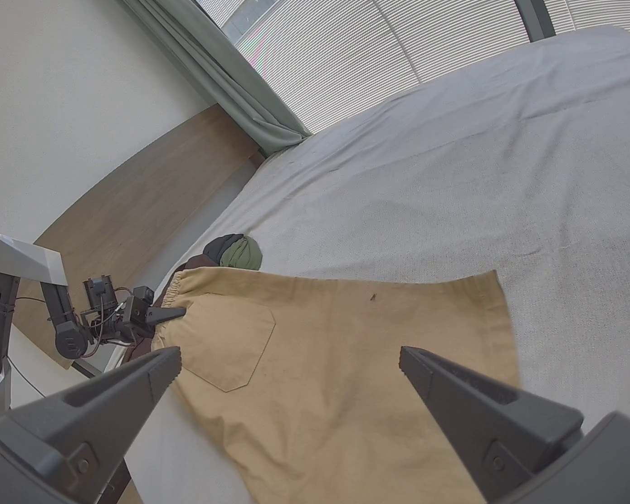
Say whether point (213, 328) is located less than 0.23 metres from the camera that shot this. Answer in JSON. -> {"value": false}
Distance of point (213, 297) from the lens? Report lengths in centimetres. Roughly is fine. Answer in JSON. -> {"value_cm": 35}
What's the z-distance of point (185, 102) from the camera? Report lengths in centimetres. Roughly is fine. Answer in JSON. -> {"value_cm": 106}
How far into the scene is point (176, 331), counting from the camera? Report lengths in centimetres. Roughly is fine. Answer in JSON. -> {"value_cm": 31}
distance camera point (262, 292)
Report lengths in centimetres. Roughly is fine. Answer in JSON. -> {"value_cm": 34}
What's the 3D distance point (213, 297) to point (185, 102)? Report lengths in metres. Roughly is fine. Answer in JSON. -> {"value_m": 1.30}
